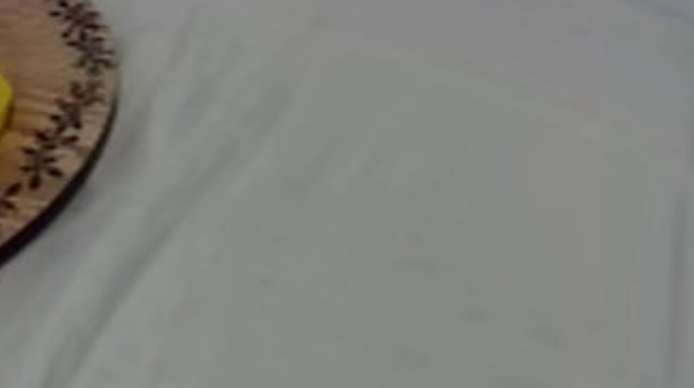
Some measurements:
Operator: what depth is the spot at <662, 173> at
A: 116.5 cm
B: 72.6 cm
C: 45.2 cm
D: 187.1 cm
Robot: C
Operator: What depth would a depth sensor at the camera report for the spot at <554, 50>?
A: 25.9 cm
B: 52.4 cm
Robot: B
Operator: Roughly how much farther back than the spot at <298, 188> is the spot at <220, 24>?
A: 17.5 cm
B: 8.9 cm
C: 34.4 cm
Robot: B
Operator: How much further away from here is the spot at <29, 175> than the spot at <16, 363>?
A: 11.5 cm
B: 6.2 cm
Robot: B
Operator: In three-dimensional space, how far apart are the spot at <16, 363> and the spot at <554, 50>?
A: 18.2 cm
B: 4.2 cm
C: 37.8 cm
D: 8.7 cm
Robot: C
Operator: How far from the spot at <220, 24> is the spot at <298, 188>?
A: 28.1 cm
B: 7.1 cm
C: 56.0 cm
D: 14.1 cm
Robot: D
